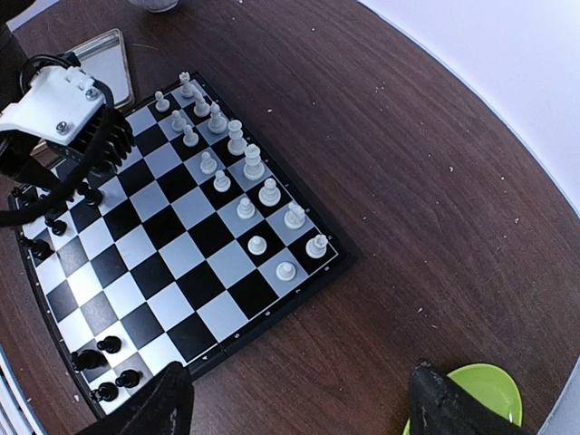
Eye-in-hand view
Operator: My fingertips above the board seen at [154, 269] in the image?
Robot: No.
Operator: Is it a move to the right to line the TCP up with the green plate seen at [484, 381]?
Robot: Yes.
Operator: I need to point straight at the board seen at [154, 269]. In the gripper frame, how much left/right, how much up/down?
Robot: 12.4 centimeters to the left / 5.4 centimeters down.
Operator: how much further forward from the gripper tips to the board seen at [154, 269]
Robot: 14.3 centimeters.
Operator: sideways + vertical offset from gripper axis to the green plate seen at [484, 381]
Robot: 19.0 centimeters to the right / 16.3 centimeters down.
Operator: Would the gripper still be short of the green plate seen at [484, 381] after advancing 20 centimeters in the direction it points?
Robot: No.
